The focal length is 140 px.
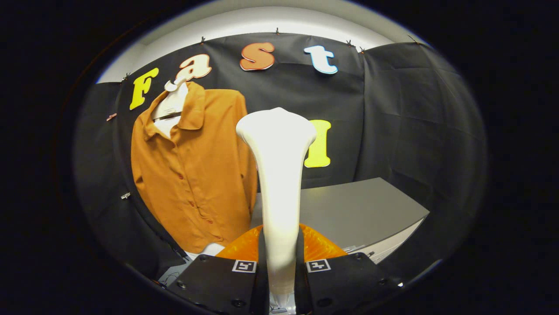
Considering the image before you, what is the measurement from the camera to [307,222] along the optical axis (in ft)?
1.032

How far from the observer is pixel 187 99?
0.254 meters

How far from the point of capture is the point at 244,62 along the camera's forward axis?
0.571m

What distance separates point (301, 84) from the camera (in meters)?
0.669

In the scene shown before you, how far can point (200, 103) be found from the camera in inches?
10.90

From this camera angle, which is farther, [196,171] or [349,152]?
[349,152]

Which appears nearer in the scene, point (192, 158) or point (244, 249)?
point (244, 249)

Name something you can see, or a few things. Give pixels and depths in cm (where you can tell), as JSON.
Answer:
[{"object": "white ceiling", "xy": [262, 19]}, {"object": "grey bench", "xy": [362, 210], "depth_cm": 32.2}]

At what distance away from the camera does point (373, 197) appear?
0.369 metres

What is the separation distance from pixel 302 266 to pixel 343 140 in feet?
2.871

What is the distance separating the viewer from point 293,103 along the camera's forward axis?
705 mm

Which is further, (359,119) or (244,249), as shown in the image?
(359,119)

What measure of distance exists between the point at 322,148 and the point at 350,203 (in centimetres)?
51.0

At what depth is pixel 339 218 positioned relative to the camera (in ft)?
1.017

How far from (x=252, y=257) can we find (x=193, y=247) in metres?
0.496

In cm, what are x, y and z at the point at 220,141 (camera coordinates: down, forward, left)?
(-5.9, 31.1, 14.6)

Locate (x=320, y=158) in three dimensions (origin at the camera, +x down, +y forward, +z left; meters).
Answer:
(-0.036, 0.834, -0.227)

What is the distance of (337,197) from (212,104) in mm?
455
